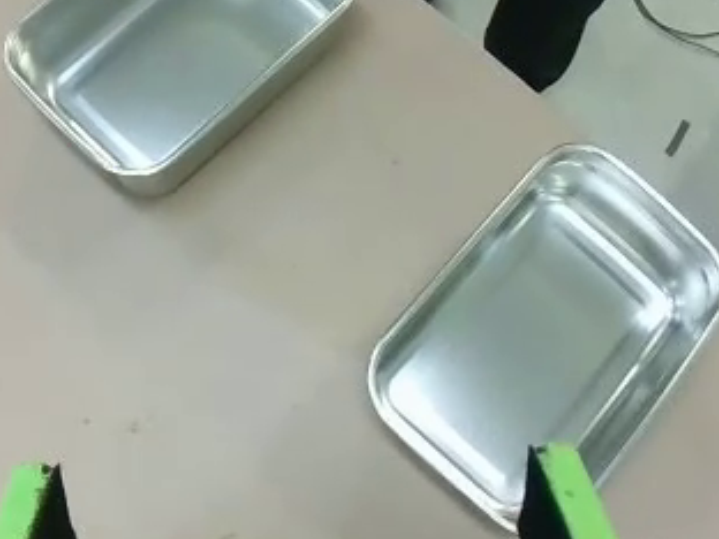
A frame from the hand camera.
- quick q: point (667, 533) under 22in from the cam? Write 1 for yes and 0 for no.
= 1
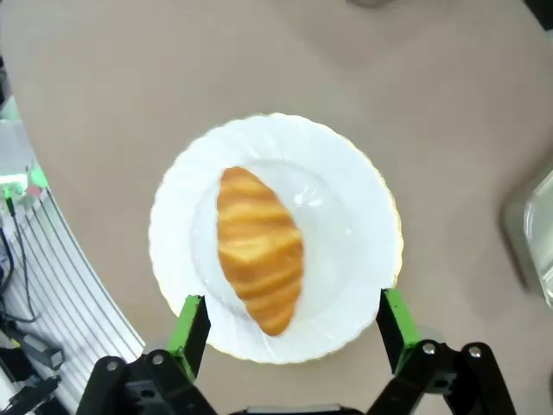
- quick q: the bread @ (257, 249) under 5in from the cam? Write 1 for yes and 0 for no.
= 0
